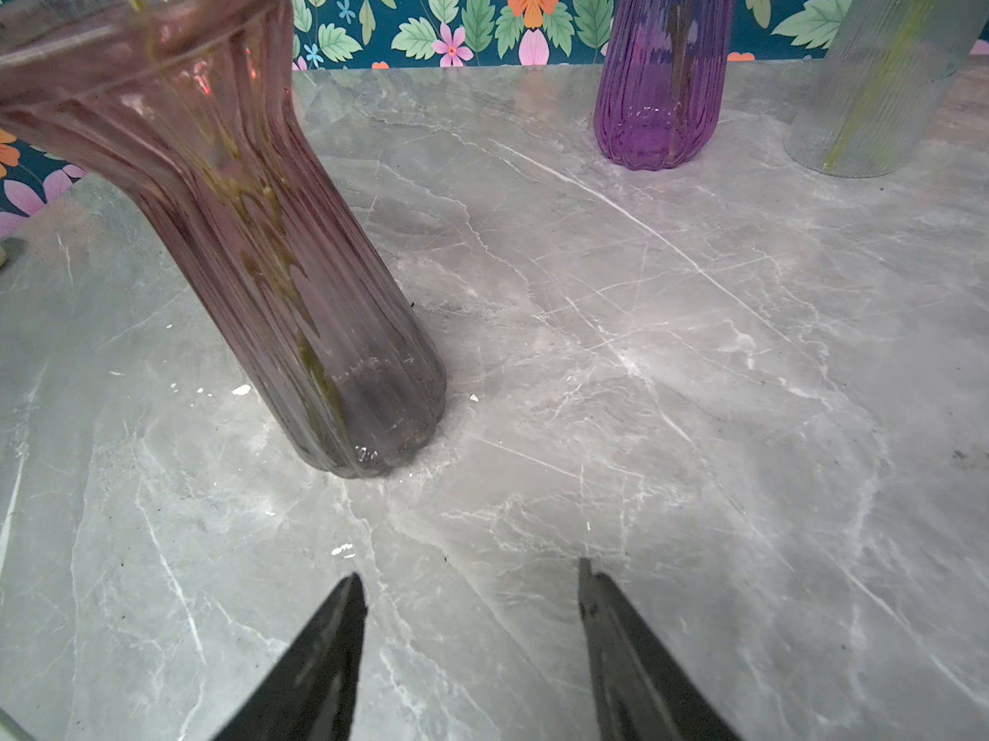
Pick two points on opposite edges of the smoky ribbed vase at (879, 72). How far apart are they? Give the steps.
Real size ≈ 8.5 cm
Edge pixels: (831, 47), (939, 104)
Size in pixels = √((939 − 831)² + (104 − 47)²) = 122 px
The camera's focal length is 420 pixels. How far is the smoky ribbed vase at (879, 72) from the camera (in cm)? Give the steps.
Depth = focal length × real size / size in pixels = 420 × 8.5 / 122 = 29.3 cm
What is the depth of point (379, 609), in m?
0.213
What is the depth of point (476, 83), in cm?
54.8
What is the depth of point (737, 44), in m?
0.489
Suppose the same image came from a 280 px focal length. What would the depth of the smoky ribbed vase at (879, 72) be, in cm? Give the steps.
Depth = focal length × real size / size in pixels = 280 × 8.5 / 122 = 19.5 cm
